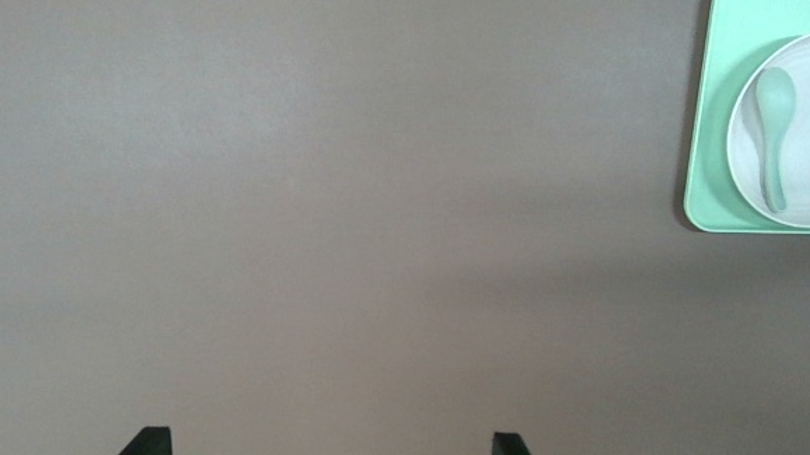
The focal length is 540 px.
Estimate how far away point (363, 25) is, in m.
0.558
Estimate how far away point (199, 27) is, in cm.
56.0
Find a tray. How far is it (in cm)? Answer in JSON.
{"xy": [761, 3], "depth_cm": 54.7}
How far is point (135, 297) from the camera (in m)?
0.622
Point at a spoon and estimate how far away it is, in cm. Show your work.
Position in the image: (774, 90)
Opposite edges: (775, 67), (775, 212)
Size in the image = 212 - 67 = 145 px
True size ≈ 14.9 cm
Depth = focal length * true size / size in the image = 540 * 14.9 / 145 = 55.5 cm
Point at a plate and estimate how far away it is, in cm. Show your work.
Position in the image: (746, 132)
Opposite edges: (768, 58), (768, 217)
Size in the image = 217 - 58 = 159 px
True size ≈ 16.6 cm
Depth = focal length * true size / size in the image = 540 * 16.6 / 159 = 56.4 cm
